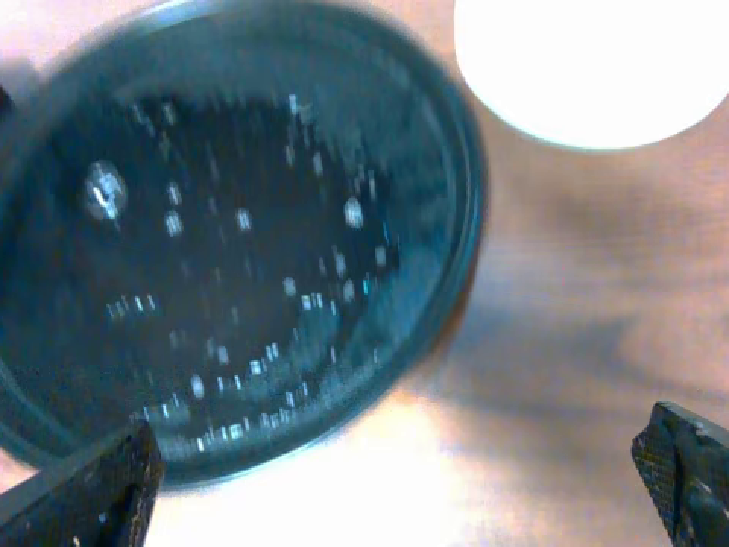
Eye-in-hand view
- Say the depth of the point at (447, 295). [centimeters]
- Approx. 27.6 cm.
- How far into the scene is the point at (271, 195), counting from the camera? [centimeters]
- Approx. 32.9 cm.
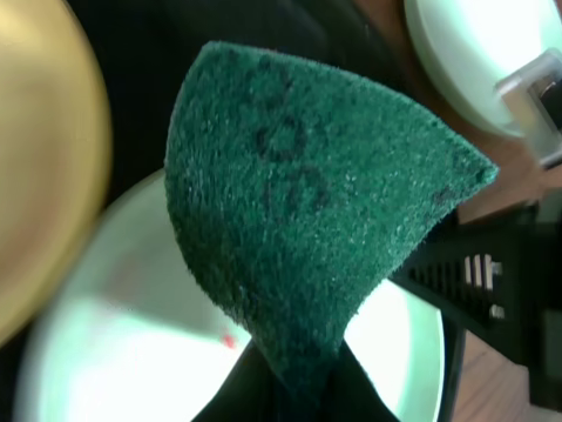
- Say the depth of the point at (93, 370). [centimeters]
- Approx. 14.0 cm.
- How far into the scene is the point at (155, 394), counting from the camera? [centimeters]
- Approx. 15.0 cm.
